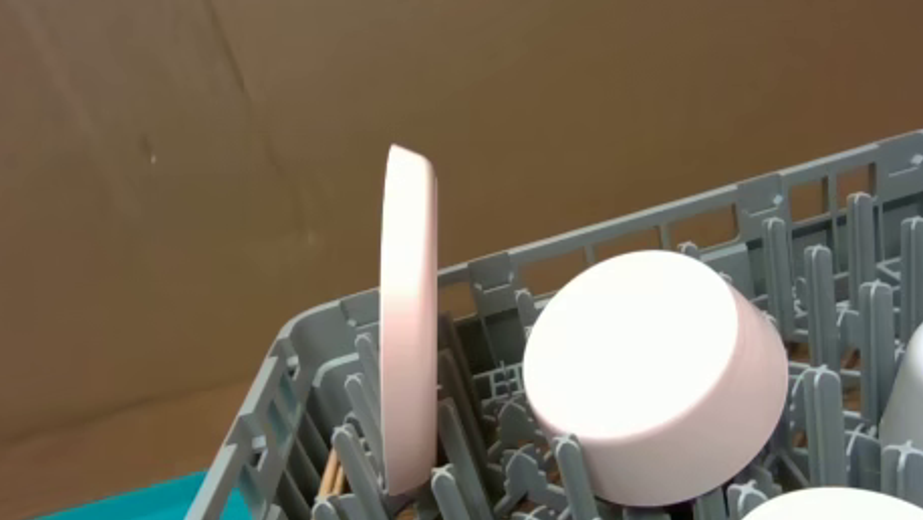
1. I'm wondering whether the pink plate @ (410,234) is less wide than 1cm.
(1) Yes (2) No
2
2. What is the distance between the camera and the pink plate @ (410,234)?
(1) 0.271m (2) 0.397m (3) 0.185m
1
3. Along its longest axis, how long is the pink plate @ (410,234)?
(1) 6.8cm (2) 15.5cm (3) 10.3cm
2
